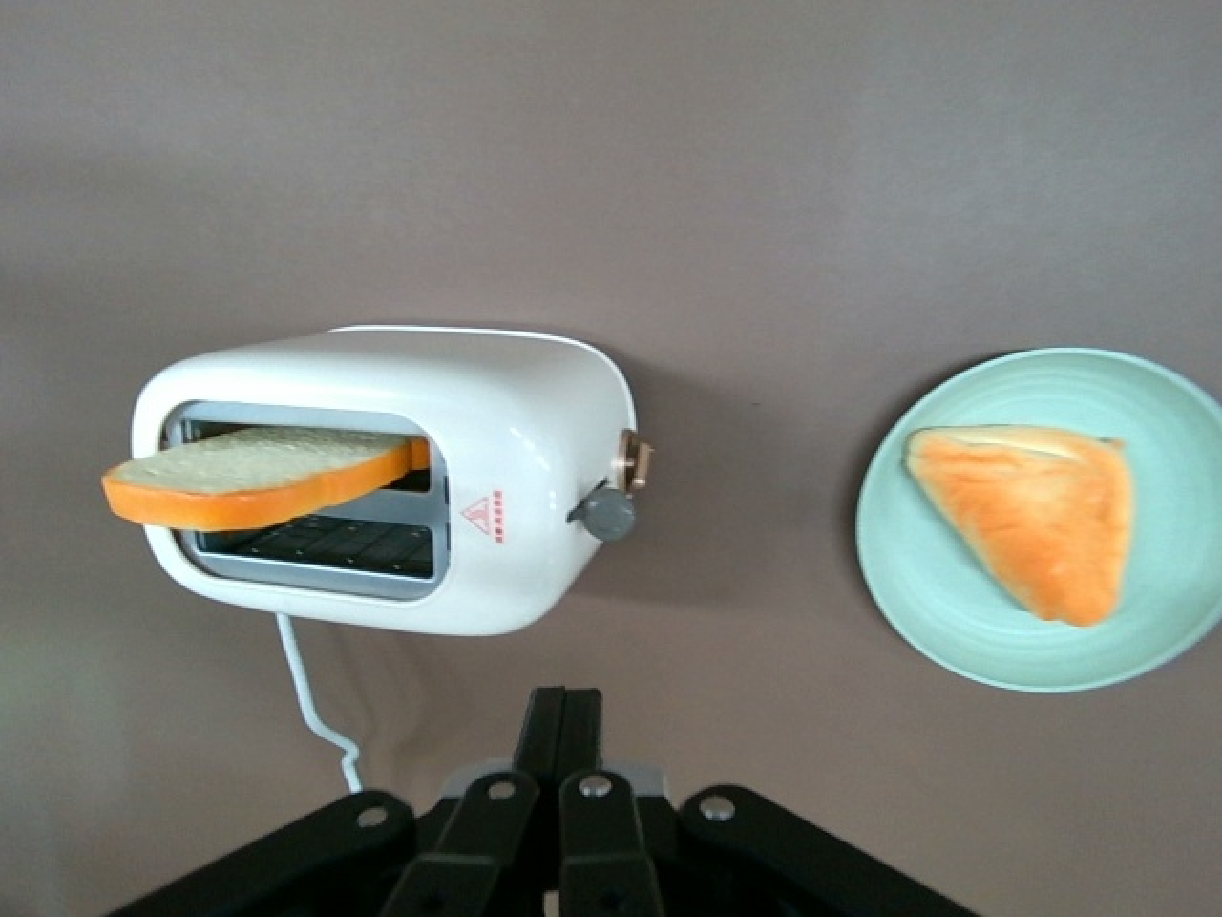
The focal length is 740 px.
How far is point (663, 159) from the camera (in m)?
0.419
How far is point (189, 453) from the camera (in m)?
0.323
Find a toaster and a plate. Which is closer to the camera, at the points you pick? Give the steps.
Toaster: at (468, 545), depth: about 32.3 cm
Plate: at (927, 581), depth: about 43.3 cm
Compare the depths: 32.3 < 43.3
Answer: toaster
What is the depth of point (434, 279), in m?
0.466
